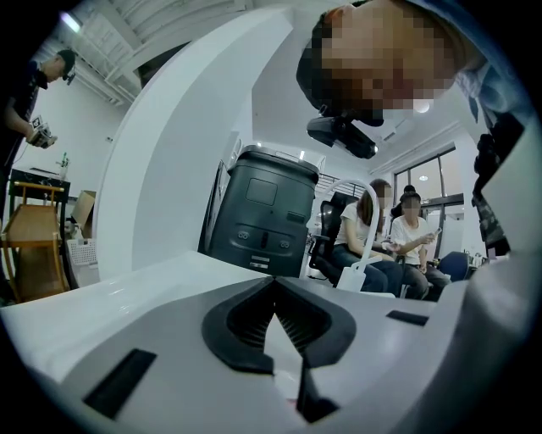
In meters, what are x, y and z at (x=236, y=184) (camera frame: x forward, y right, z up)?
(0.611, -0.172, 0.155)

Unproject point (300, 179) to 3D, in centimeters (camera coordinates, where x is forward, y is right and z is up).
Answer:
(66.4, 15.5, 19.6)

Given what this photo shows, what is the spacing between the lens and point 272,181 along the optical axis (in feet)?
2.079

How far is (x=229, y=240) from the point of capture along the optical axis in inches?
23.48

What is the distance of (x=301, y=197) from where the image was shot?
0.661 meters

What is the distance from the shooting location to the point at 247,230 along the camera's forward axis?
2.000 feet

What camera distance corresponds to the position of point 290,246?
2.117 feet

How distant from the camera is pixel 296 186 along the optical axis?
65.8 cm

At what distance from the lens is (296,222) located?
654 millimetres

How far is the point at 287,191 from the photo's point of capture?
647 millimetres

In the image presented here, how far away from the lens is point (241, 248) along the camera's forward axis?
60.2 centimetres

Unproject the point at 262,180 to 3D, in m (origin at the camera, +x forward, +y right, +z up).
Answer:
(0.626, -0.047, 0.178)
